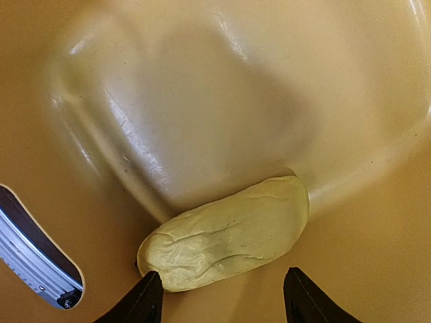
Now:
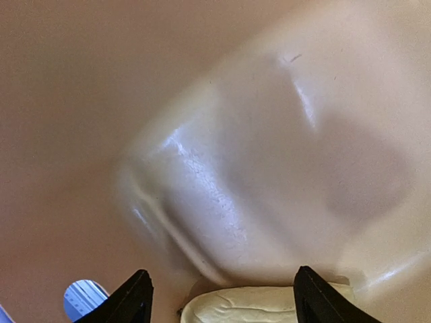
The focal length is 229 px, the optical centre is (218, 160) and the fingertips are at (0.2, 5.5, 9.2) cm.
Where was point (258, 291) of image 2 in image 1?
[195, 213]
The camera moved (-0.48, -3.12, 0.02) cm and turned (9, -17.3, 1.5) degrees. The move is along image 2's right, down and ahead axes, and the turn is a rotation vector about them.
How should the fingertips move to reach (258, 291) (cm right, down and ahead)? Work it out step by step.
Match in image 1: (195, 213)
Lens distortion: too large to triangulate
Estimated depth ≈ 13.0 cm
Right of the camera ≈ 2.6 cm
Down from the camera ≈ 8.5 cm
From the fingertips = (right, down, depth) - fingertips = (2.6, 8.5, 13.0) - (0.2, 5.5, 9.2) = (2.4, 3.0, 3.8) cm
Is that point where the fingertips would close? no
